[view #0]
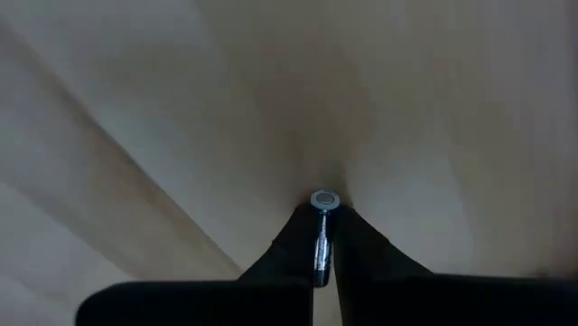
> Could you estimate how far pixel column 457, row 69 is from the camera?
82 mm
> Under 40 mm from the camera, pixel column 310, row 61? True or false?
false
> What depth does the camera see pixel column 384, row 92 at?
85 mm
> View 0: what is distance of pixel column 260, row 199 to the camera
106 mm
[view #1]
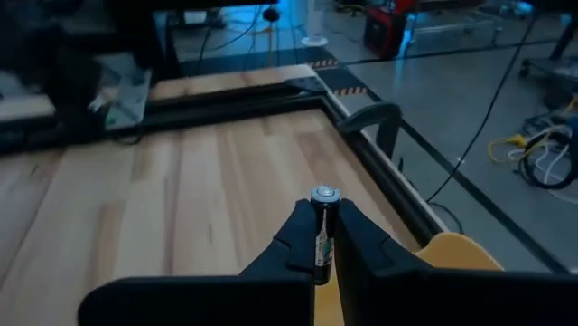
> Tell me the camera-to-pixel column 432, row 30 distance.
3150 mm
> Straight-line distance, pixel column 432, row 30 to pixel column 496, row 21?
953 mm
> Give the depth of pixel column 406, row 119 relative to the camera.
2086 mm
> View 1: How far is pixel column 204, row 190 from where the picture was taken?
353 mm
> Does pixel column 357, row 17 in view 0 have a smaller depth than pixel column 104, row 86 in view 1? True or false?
true
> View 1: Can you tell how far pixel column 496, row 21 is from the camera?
3426 mm
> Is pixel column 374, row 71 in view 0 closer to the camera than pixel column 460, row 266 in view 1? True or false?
true
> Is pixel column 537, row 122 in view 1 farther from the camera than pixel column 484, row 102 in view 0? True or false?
true
